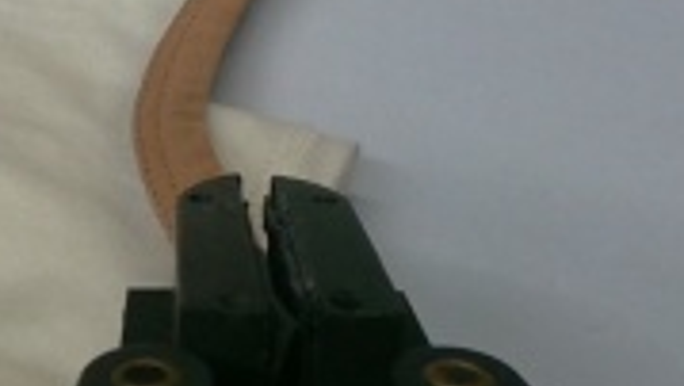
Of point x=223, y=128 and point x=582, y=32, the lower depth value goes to point x=223, y=128.
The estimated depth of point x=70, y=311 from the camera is 13.3 centimeters.
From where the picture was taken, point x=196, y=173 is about 14.0 centimeters away.
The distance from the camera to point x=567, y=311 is 14.8 centimeters.
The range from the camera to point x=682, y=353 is 14.5 centimeters.
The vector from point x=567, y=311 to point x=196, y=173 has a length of 6.6 centimeters.
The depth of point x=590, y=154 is 16.3 centimeters.
